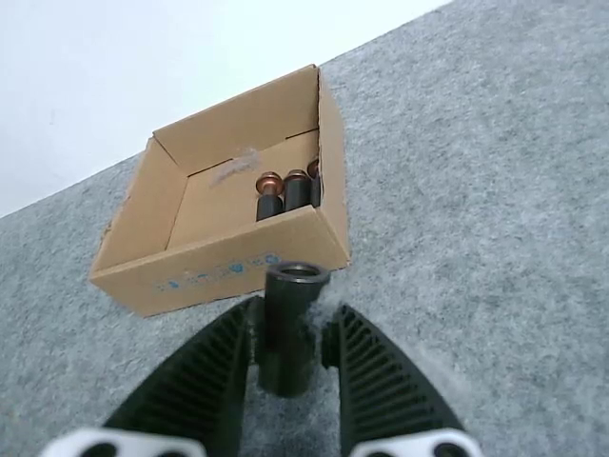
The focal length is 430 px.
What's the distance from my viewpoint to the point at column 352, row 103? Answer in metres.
0.34 metres

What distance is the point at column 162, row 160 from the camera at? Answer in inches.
14 inches

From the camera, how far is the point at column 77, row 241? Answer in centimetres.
40 centimetres

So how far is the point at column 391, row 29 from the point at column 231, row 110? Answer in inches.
7 inches

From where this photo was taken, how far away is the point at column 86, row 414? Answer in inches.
10 inches

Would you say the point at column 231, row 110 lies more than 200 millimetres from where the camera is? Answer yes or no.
yes

